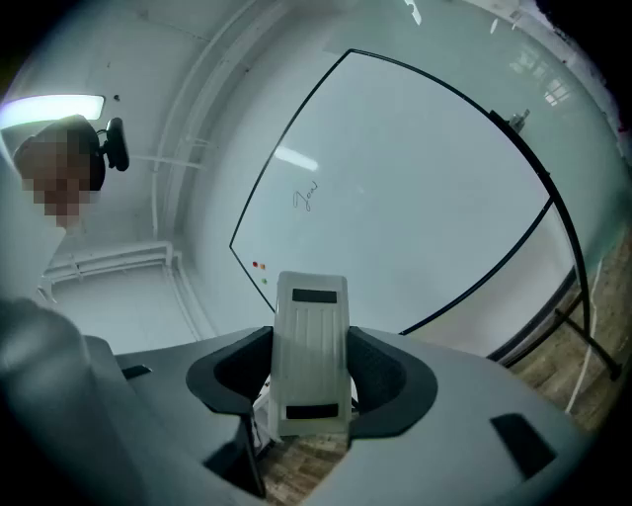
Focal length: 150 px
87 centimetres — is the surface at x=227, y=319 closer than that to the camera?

No

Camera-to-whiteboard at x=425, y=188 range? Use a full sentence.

Relative to the camera, the whiteboard at x=425, y=188 sits at a depth of 33.9 centimetres.

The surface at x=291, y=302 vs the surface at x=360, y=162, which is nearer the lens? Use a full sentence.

Measured from the camera, the closer of the surface at x=291, y=302 and the surface at x=360, y=162 is the surface at x=291, y=302.

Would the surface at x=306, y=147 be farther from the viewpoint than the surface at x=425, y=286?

Yes

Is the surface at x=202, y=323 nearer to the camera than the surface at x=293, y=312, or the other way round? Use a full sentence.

Checking the surface at x=293, y=312 against the surface at x=202, y=323, the one with less depth is the surface at x=293, y=312.

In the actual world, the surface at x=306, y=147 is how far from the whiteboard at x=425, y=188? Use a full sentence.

The distance separating the surface at x=306, y=147 and the whiteboard at x=425, y=188 is roughly 42.8 centimetres.

